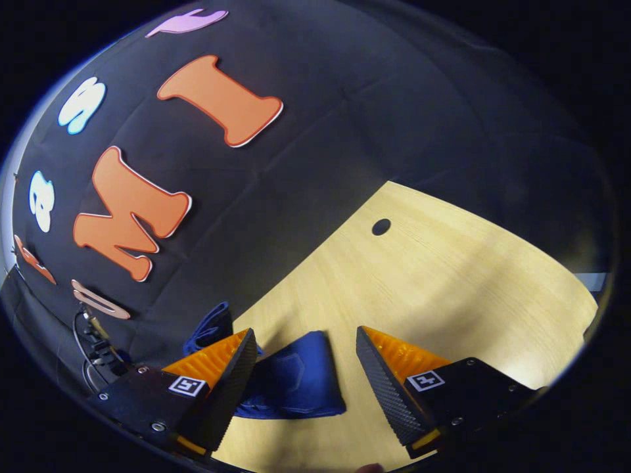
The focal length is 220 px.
Please report the distance between the lens and the spot at pixel (344, 306). Give it in centimeters.
=> About 42.4 centimetres.
Give the 3D distance separating the spot at pixel (383, 317) and the spot at pixel (263, 122). Give it in centimeters.
=> About 53.3 centimetres.
closer one? the spot at pixel (263, 122) / the spot at pixel (268, 297)
=> The spot at pixel (263, 122).
Tell me how far into the scene the spot at pixel (193, 364) sits, measured from the camera. Give it in centimeters.
=> About 8.1 centimetres.
does the spot at pixel (389, 161) sit further than 100 centimetres away from the lens
=> No.
need distance the spot at pixel (389, 161) to the spot at pixel (344, 306)
Give it in centimeters.
=> About 49.0 centimetres.
How far does the spot at pixel (305, 345) lie from the point of view of this shot (centimeters)?
=> About 34.6 centimetres.
How far does the spot at pixel (383, 317) lie from the point of view of this shot (centimeters)?
=> About 34.6 centimetres.
